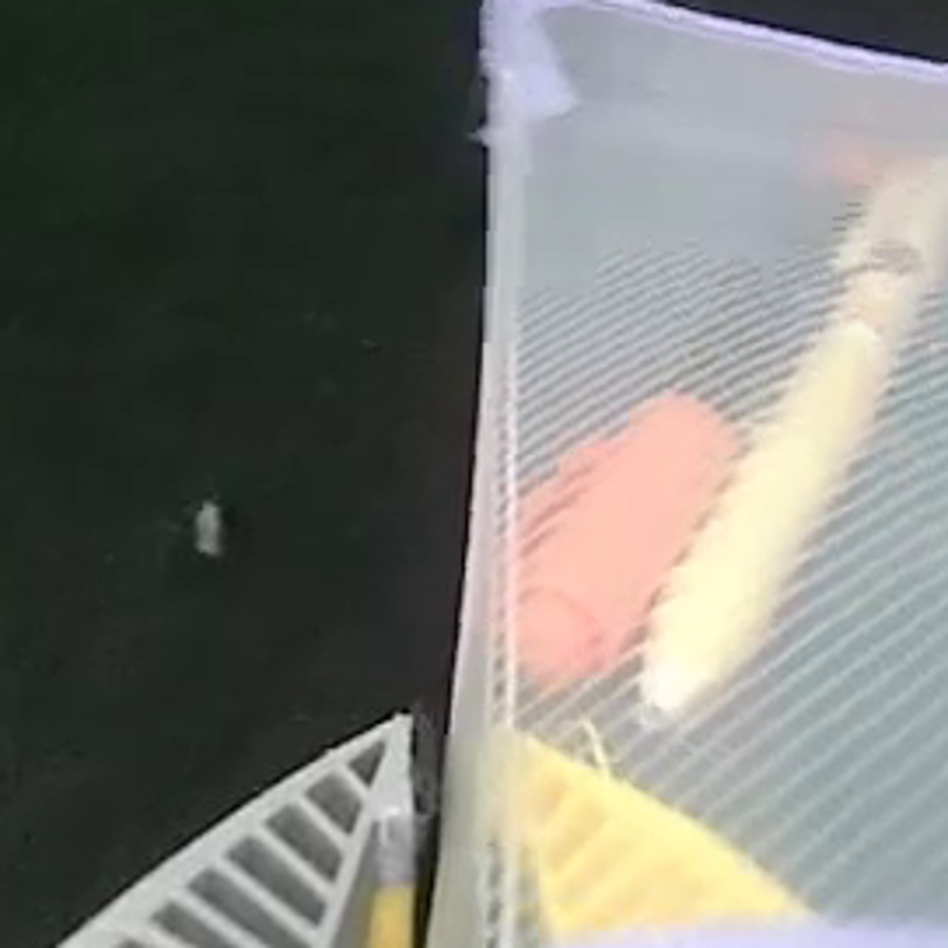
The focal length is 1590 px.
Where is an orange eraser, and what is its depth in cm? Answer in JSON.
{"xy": [596, 526], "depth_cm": 21.1}
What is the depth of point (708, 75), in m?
0.263
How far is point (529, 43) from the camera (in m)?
0.255
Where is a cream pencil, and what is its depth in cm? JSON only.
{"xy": [792, 460], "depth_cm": 22.8}
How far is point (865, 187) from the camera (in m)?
0.267
